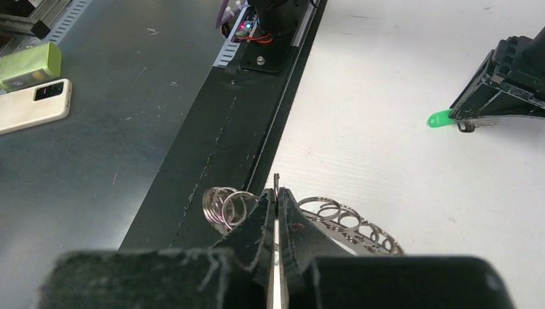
Point column 253, row 120 sits 462 mm from the camera.
The distance from the camera to point column 363, row 58 comes out to 482 mm.
Taking depth into account, point column 456, row 52 and point column 253, row 120 are 321 mm apart.
The distance between the lens and point column 456, row 52 is 460 mm.
The camera sees point column 96, row 39 at a depth of 601 mm.
The range from the camera to point column 464, row 237 is 345 mm.
Point column 415, row 283 has a depth from the camera of 31 mm.
